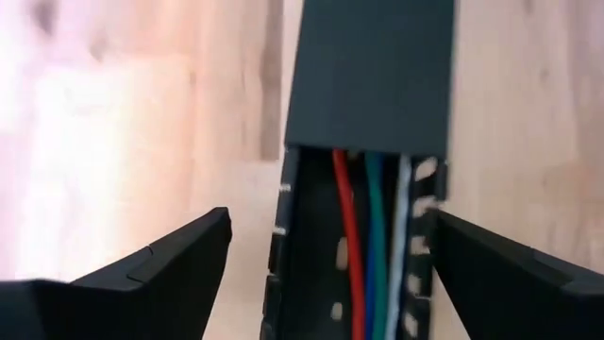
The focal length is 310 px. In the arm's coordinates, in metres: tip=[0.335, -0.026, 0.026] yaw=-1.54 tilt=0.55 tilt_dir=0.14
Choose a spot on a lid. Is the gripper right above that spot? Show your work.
Lid: at (372, 65)
Going straight down, the gripper lands at: (332, 227)
Error right in the image: about 0.014 m
Error up in the image: about 0.049 m
Image right, in the arm's axes = (cos(yaw), sin(yaw)) = (cos(-1.54), sin(-1.54)) = (0.031, -1.000)
Image up, in the arm's axes = (-sin(yaw), cos(yaw)) = (1.000, 0.031)
Move = error right * image right + error up * image up = 0.014 * (0.031, -1.000) + 0.049 * (1.000, 0.031) = (0.049, -0.012) m
New position = tip + move = (0.335, -0.026) + (0.049, -0.012) = (0.384, -0.038) m
Distance to move = sqrt(0.049^2 + (-0.012)^2) = 0.050 m
Lined up (within 0.02 m)? 0.050 >= 0.02, so no
